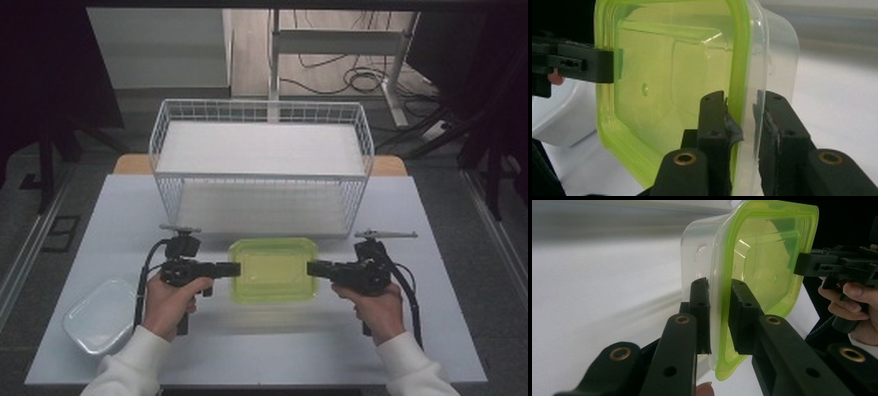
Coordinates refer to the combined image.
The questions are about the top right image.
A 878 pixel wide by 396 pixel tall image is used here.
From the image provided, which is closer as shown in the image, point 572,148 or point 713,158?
point 713,158

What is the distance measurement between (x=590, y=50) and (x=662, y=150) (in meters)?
0.088

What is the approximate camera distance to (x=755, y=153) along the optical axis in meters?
0.092

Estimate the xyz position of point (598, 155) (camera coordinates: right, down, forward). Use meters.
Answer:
(-0.138, 0.075, 0.367)

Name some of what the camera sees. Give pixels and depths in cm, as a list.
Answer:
- container (671, 54): 18.3 cm

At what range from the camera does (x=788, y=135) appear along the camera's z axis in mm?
75

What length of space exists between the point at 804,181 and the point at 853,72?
17.2 centimetres

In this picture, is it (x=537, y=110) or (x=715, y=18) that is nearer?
(x=715, y=18)

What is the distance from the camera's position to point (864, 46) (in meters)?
0.217

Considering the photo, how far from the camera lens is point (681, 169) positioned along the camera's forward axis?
0.065 metres

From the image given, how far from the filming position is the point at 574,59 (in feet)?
0.647

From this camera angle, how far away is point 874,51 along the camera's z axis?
0.210m

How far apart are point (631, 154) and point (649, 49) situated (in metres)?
0.078

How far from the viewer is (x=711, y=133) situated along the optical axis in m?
0.076

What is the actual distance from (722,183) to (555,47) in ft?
0.584

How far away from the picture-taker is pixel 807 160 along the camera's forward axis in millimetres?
71

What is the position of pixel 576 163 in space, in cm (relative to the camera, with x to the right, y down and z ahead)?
(-17.6, 9.0, 38.8)

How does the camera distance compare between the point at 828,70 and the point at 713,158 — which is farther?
the point at 828,70
